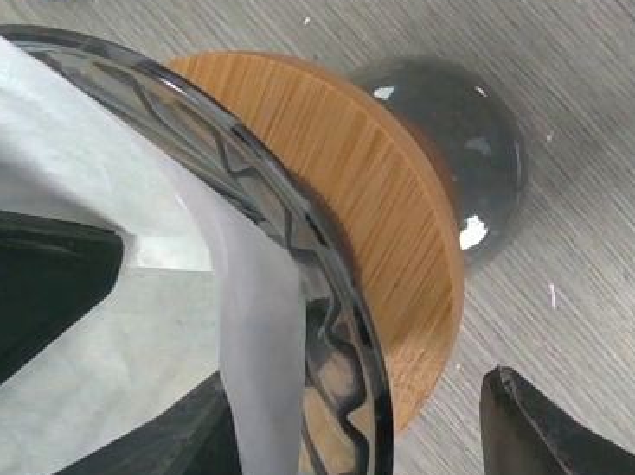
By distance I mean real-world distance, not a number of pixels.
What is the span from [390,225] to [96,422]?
0.226 ft

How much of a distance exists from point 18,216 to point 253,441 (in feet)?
0.192

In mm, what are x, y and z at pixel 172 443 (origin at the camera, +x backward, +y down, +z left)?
(-99, 27, 19)

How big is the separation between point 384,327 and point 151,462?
0.077 m

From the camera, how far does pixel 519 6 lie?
0.267 metres

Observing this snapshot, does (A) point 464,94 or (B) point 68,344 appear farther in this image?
(A) point 464,94

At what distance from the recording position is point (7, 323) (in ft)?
0.460

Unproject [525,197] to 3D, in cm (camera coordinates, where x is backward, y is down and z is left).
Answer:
(-28.2, -1.5, -8.0)

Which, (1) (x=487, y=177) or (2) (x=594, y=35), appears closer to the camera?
(2) (x=594, y=35)

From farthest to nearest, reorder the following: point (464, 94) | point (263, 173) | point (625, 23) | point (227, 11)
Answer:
point (227, 11)
point (464, 94)
point (625, 23)
point (263, 173)

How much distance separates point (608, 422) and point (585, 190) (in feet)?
0.314

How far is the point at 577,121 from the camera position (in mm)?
268

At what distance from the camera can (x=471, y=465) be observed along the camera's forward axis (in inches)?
12.59

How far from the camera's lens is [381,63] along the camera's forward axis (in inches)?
11.47

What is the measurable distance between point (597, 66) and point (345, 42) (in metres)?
0.096

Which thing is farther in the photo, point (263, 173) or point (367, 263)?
point (367, 263)

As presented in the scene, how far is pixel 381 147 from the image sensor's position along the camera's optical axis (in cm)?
15.1

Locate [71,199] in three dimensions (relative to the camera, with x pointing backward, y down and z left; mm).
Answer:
(-143, -7, 45)

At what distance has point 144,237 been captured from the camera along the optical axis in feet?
0.505

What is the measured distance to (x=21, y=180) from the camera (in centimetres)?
13.6

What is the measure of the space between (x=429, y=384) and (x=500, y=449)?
1.79 inches

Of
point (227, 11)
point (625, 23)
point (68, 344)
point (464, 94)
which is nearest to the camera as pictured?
point (68, 344)

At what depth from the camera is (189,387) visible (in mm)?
150
